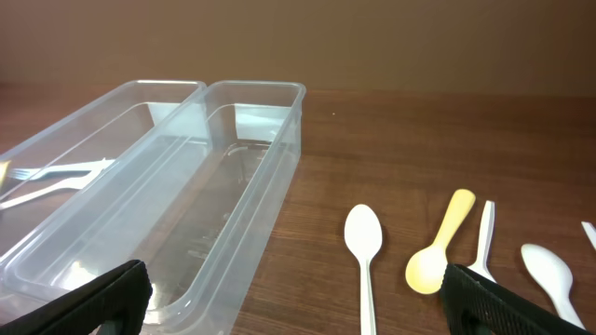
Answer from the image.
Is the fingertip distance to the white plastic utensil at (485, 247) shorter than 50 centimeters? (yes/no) Yes
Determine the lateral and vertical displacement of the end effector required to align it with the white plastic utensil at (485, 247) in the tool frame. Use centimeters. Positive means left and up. [-18.0, -11.8]
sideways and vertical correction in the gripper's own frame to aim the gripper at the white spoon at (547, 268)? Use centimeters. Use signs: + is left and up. [-22.0, -12.0]
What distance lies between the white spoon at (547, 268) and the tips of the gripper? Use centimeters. 28.3
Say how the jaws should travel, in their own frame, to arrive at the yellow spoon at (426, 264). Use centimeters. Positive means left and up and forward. [-11.4, -11.7, 13.3]
